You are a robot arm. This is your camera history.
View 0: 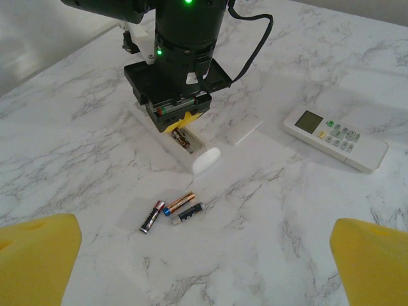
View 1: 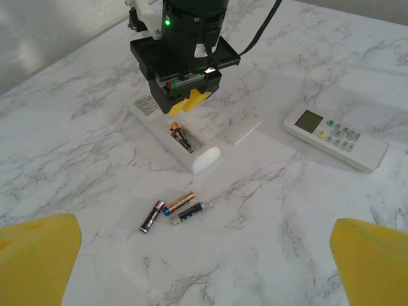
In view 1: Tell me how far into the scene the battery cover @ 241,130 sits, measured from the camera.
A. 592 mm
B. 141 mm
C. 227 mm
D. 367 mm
D.

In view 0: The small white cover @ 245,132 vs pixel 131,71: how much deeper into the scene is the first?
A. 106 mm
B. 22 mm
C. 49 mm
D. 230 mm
A.

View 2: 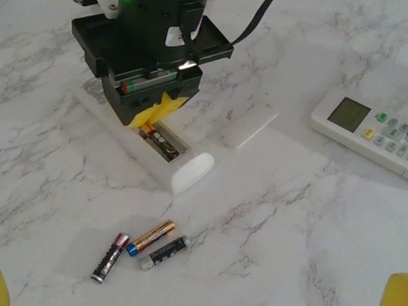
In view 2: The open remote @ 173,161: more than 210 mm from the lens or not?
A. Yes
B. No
A.

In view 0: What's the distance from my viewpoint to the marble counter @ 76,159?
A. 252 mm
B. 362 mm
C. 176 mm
B.

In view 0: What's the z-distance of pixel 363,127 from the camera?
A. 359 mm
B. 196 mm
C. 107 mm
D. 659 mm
A.

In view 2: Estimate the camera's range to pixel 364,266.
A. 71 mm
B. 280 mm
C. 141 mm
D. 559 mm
B.

